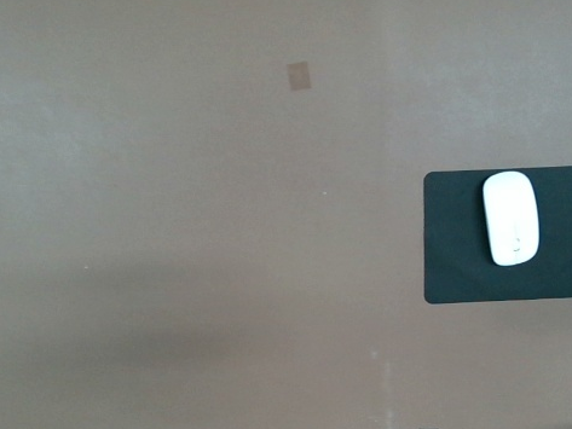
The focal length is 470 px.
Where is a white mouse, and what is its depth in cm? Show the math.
Pixel: (507, 191)
Edge pixels: (506, 171), (518, 263)
Apparent size = sqrt((518 - 506)**2 + (263 - 171)**2) = 93 px
Actual size ~ 11.2 cm
Depth = focal length * actual size / apparent size = 470 * 11.2 / 93 = 56.6 cm
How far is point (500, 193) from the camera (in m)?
0.549
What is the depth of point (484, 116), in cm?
54.3
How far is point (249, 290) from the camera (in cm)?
58.4
